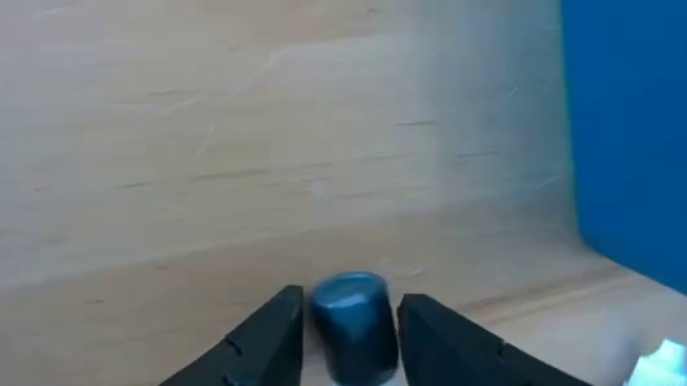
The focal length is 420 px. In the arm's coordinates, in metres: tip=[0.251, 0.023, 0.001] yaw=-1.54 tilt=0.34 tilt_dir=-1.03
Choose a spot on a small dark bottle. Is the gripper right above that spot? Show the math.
Small dark bottle: pixel (353, 335)
Spot straight below the gripper: (354, 306)
Offset right in the image ≈ -0.003 m
Offset up in the image ≈ -0.005 m
Image right, in the arm's axes = (cos(yaw), sin(yaw)) = (cos(-1.54), sin(-1.54)) = (0.031, -1.000)
Image up, in the arm's axes = (-sin(yaw), cos(yaw)) = (1.000, 0.031)
Move = offset right × image right + offset up × image up = -0.003 × (0.031, -1.000) + (-0.005) × (1.000, 0.031) = (-0.005, 0.003) m
Target = tip + move = (0.251, 0.023) + (-0.005, 0.003) = (0.246, 0.026) m
Distance to move = √((-0.005)² + 0.003²) = 0.006 m
Lined up (within 0.02 m)? 0.006 < 0.02, so yes
